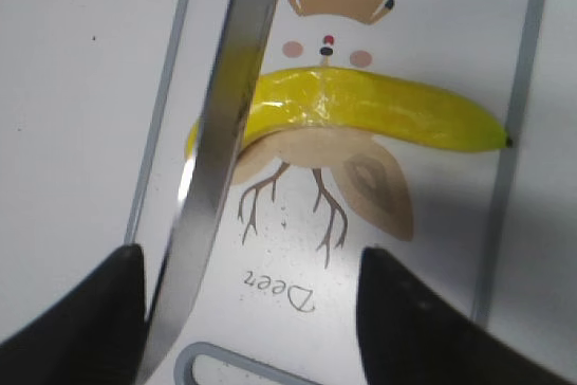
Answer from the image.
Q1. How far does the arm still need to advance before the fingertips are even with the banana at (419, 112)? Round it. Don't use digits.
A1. Seven inches

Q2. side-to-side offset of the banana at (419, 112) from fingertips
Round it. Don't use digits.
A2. Four inches to the right

